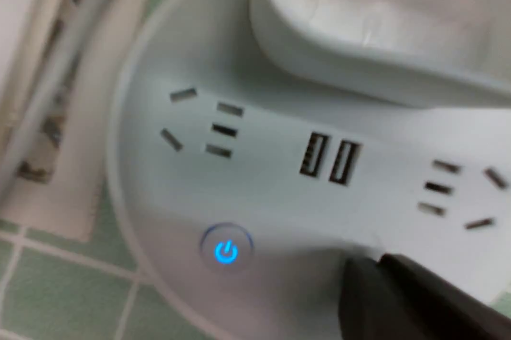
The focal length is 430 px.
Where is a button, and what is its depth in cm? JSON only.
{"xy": [228, 246], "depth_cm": 13.0}
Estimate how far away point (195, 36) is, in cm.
12.3
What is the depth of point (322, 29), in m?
0.13
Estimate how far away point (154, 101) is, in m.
0.13
